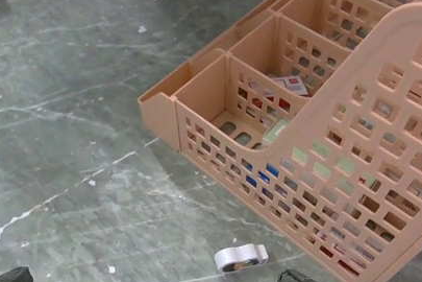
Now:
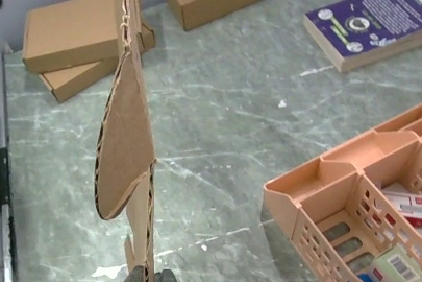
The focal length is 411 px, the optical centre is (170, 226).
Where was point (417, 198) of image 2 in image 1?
[290, 79]
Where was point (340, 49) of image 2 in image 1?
out of view
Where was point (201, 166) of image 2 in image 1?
[71, 105]
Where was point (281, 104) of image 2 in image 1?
[142, 30]
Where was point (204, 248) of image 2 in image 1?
[92, 183]
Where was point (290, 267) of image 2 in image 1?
[186, 178]
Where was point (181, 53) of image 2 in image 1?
[26, 3]
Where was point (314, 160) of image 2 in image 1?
[183, 64]
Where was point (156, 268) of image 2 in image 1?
[44, 218]
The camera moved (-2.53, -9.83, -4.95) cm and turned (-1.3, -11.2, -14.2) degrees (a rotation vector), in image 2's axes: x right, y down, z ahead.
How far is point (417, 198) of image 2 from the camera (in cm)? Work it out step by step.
Match in image 1: (290, 79)
Lens distortion: small
Corrected for the turn = (290, 79) rotated by (1.3, 11.2, 14.2) degrees = (423, 102)
Shift in y = 102 − 198 = -96 px
Pixels from centre = 102 − 226 = -124 px
Depth = (focal length × move down − pixels from centre × move ahead) / shift = (411 × (-9.83) − (-124) × (-4.95)) / (-96) = (-4040.13 − 613.8) / (-96) = -4653.93 / (-96) = 48.5 cm
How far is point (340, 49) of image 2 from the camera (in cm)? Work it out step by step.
Match in image 1: out of view, so can't triangulate
Estimated depth ≈ 61.8 cm
